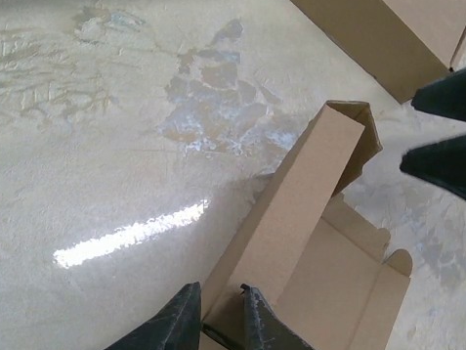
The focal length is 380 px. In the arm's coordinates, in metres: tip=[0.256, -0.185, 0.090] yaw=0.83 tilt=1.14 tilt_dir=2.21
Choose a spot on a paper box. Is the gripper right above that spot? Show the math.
Paper box: pixel (406, 37)
Where the gripper would land: (221, 293)
Gap right in the picture ~ 0.161 m
Gap up in the picture ~ 0.207 m
Picture right, in the arm's axes = (cos(yaw), sin(yaw)) = (cos(0.83), sin(0.83)) = (0.675, 0.738)
Picture up, in the arm's axes = (-sin(yaw), cos(yaw)) = (-0.738, 0.675)
Move = gap right * picture right + gap up * picture up = 0.161 * (0.675, 0.738) + 0.207 * (-0.738, 0.675) = (-0.044, 0.259) m
Target = tip + move = (0.256, -0.185) + (-0.044, 0.259) = (0.212, 0.074) m
Distance to move = sqrt((-0.044)**2 + 0.259**2) = 0.263 m
Lined up (within 0.02 m)? 0.263 >= 0.02, so no
